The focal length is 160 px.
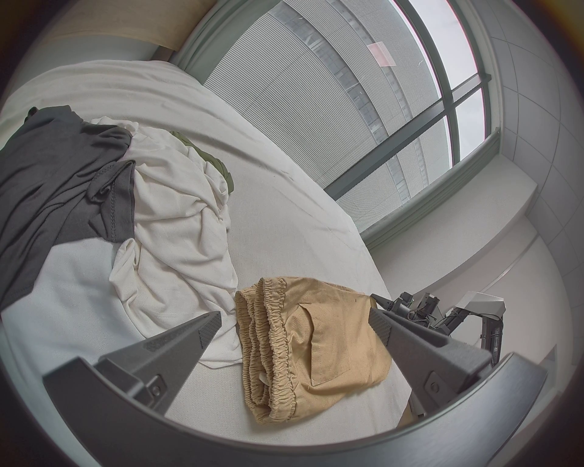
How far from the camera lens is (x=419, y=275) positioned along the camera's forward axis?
1.499 metres

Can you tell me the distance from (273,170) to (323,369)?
22.66 inches

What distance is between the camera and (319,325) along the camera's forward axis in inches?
8.16

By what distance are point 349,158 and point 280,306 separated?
1.455 m

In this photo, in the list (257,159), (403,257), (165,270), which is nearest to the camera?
(165,270)

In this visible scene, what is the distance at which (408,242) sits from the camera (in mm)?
1717

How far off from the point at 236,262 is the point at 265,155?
0.518 m

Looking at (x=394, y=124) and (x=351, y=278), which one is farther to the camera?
(x=394, y=124)

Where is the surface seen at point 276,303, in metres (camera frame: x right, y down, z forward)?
(-0.017, 0.077, 0.165)

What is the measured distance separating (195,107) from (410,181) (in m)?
1.939

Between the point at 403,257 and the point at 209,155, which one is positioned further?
the point at 403,257

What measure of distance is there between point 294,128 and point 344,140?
0.434 m

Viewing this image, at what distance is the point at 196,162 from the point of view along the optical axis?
0.679 feet

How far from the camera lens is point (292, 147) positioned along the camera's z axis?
3.714 ft

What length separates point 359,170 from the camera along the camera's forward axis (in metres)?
1.303

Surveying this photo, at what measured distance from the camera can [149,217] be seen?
0.115m

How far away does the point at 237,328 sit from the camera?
161 mm

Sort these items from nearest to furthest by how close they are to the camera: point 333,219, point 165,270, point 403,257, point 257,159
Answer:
1. point 165,270
2. point 257,159
3. point 333,219
4. point 403,257

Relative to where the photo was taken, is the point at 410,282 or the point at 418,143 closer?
the point at 418,143

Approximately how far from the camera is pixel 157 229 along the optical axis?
12.0 cm

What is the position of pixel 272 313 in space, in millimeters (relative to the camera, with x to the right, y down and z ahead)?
(-20, 85, 156)

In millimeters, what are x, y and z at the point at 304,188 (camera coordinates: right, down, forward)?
(65, -234, 783)

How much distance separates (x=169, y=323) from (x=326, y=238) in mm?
527
